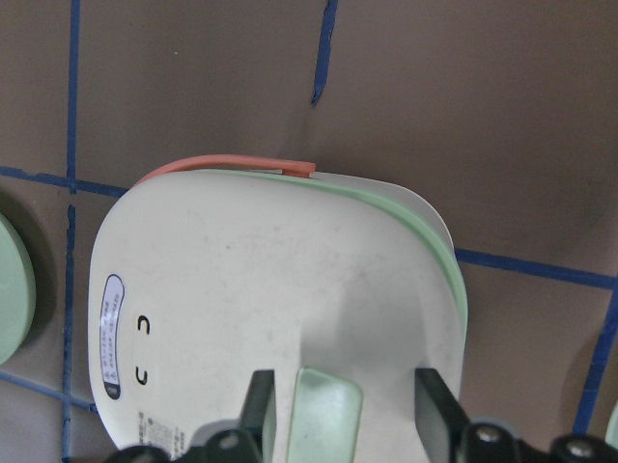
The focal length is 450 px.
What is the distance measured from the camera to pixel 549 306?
0.333 metres

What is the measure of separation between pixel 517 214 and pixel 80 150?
1.304ft

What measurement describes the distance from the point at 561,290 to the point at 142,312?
28.9 cm

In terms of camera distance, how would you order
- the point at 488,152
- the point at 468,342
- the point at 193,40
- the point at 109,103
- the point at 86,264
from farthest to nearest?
the point at 86,264, the point at 109,103, the point at 193,40, the point at 468,342, the point at 488,152

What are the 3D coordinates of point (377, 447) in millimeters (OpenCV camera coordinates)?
(27, 93, 190)

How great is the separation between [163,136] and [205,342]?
0.849 feet

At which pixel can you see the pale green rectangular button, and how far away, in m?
[325, 418], 0.187 m

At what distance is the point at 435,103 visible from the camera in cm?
33.4

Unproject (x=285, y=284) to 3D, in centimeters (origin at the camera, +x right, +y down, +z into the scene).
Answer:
(-1.2, 2.4, 18.9)

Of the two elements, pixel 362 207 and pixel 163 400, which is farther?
pixel 163 400

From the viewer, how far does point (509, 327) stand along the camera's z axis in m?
0.344

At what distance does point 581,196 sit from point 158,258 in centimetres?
28.6

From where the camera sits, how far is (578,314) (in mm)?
328

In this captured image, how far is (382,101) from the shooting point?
0.345 meters

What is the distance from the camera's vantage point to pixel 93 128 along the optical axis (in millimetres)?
426

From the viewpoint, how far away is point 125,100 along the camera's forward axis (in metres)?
0.411

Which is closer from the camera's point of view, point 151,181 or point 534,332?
point 151,181

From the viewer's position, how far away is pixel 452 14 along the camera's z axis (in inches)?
12.64
